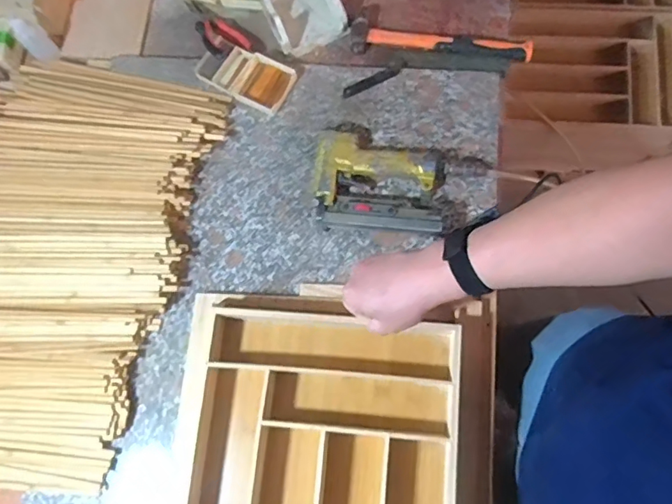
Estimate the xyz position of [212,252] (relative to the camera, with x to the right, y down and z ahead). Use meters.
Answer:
(-0.174, 0.002, 0.727)

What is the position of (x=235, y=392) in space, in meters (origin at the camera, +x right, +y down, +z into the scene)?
(-0.126, 0.179, 0.636)

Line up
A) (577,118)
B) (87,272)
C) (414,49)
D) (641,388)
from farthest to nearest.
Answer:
(577,118) > (414,49) > (87,272) > (641,388)

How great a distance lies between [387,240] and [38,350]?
49.3cm

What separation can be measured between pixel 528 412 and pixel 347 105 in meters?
0.506

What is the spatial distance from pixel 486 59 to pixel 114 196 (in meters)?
0.579

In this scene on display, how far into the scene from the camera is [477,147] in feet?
2.348

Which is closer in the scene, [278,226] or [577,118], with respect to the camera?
[278,226]

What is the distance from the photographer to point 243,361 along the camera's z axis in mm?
649

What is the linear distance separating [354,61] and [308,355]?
463 millimetres

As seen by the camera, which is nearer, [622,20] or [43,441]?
[43,441]

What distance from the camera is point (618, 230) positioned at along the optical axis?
35.2cm

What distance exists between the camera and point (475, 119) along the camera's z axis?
0.728m

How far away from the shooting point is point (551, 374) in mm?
601

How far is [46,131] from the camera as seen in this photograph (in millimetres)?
751

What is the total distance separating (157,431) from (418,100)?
59.4cm

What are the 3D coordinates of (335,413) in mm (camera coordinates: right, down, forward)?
(0, 208, 635)

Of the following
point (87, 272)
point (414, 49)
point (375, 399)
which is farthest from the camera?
point (414, 49)

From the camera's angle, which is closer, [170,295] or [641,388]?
[641,388]

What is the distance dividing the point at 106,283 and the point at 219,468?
28.8cm

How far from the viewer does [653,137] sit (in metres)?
1.164

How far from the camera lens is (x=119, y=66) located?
81.8cm

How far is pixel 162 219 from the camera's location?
70.7cm
